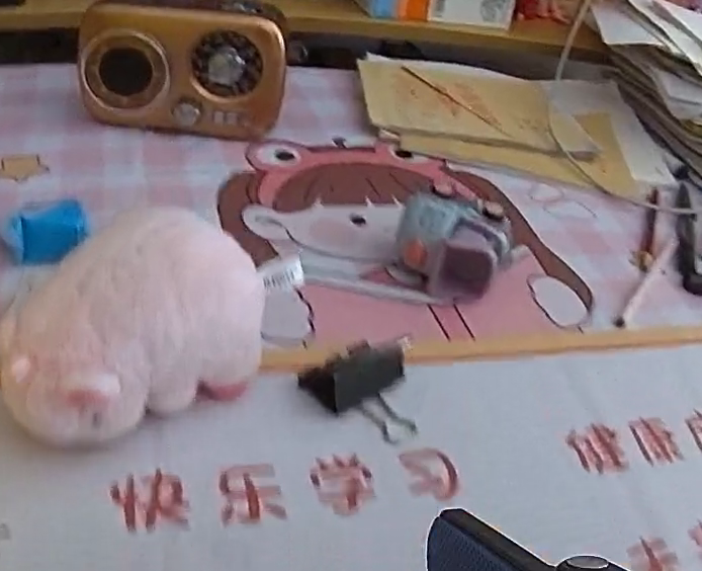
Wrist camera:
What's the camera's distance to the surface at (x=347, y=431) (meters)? Approximately 0.310m.
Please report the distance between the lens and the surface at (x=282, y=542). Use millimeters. Approximately 261mm.
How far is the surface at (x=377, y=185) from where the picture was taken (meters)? Approximately 0.480m.
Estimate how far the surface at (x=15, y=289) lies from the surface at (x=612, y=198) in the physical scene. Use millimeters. Approximately 407mm.
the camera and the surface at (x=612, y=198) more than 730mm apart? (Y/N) N.
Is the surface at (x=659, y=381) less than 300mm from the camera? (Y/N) N.
